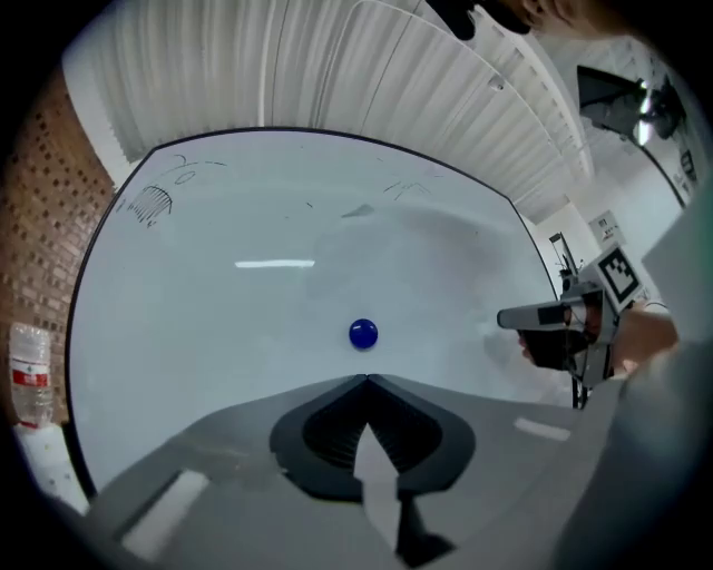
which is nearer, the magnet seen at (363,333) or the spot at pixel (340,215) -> The magnet seen at (363,333).
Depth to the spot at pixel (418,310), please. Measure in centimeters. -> 19.6cm.
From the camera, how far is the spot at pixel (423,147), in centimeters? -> 41.9cm.
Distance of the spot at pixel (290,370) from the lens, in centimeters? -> 13.7cm.
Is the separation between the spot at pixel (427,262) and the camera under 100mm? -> No.
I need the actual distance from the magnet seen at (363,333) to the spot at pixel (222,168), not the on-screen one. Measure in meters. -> 0.320m.
